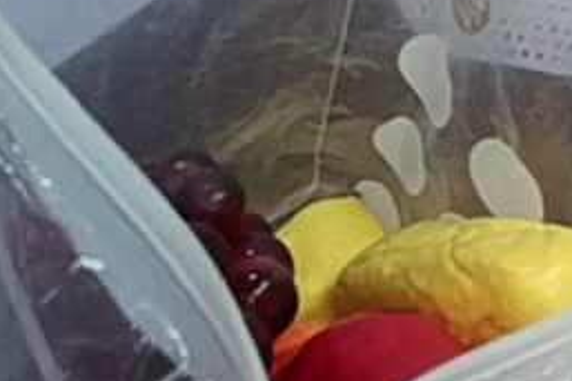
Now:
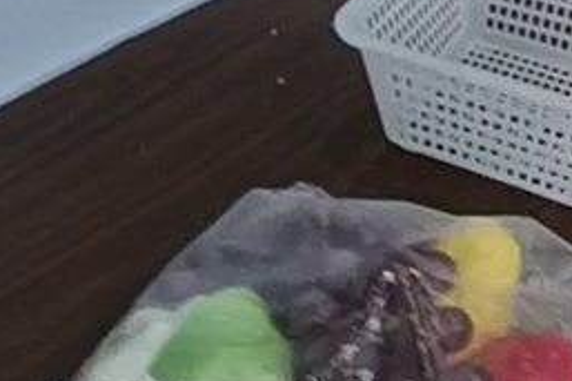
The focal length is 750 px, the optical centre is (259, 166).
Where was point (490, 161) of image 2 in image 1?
[537, 52]
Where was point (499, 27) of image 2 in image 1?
out of view
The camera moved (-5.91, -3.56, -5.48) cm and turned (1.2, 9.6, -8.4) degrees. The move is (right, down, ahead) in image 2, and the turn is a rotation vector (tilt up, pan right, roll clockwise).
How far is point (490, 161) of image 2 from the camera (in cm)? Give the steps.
Same point in image 1: (537, 52)
Lens distortion: too large to triangulate
Estimated depth ≈ 50.2 cm
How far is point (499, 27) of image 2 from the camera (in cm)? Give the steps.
Same point in image 1: out of view, so can't triangulate
Estimated depth ≈ 65.2 cm
